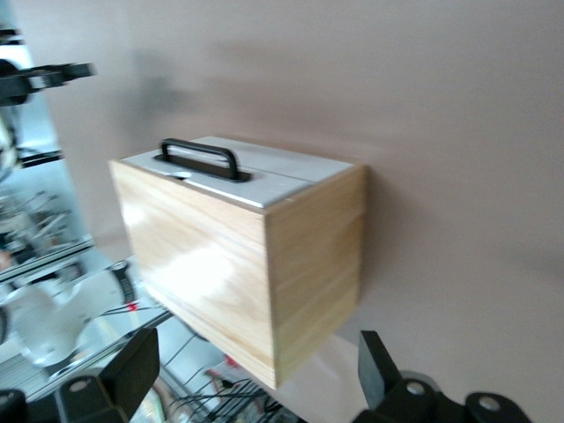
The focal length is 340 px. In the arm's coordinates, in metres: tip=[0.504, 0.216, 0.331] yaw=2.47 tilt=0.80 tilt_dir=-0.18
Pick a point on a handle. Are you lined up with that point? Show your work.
Handle: at (232, 172)
Spot straight below the gripper: (466, 168)
Offset right in the picture: about -0.224 m
Offset up in the picture: about -0.014 m
Picture right, in the arm's axes = (cos(yaw), sin(yaw)) = (cos(2.47), sin(2.47)) = (-0.783, 0.622)
Picture up, in the arm's axes = (-sin(yaw), cos(yaw)) = (-0.622, -0.783)
Move = offset right * picture right + offset up * picture up = -0.224 * (-0.783, 0.622) + (-0.014) * (-0.622, -0.783) = (0.184, -0.128) m
New position = tip + move = (0.504, 0.216) + (0.184, -0.128) = (0.688, 0.088) m
Distance to move = sqrt(0.184^2 + (-0.128)^2) = 0.224 m
Lined up (within 0.02 m)? 0.224 >= 0.02, so no
